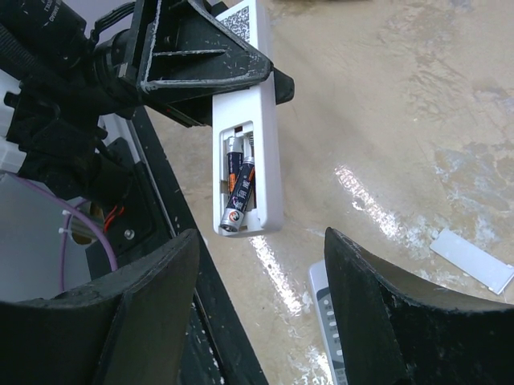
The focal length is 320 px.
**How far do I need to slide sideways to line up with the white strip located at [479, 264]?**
184 millimeters to the right

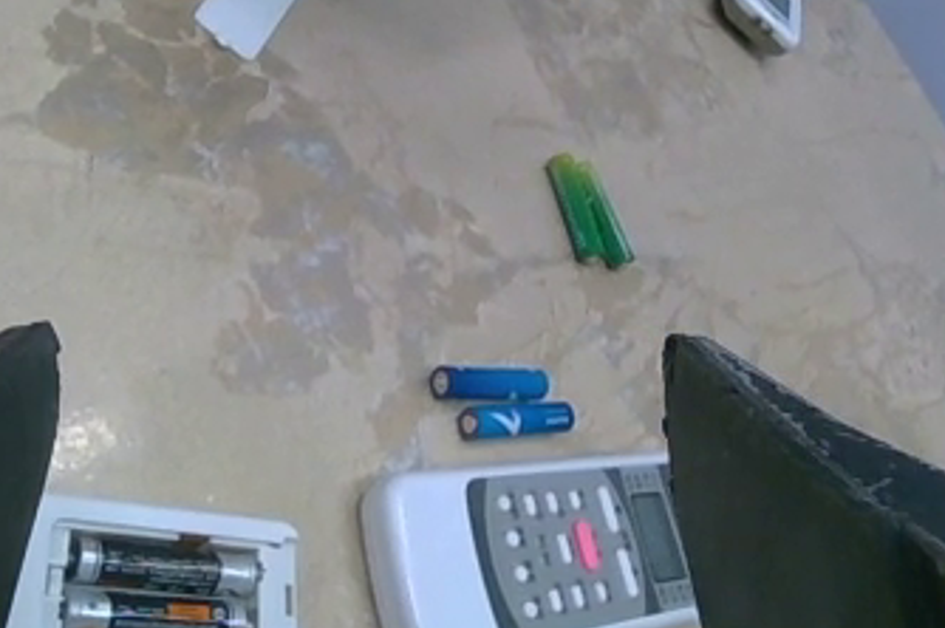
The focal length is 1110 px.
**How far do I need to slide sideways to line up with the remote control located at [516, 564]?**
36 millimeters to the right

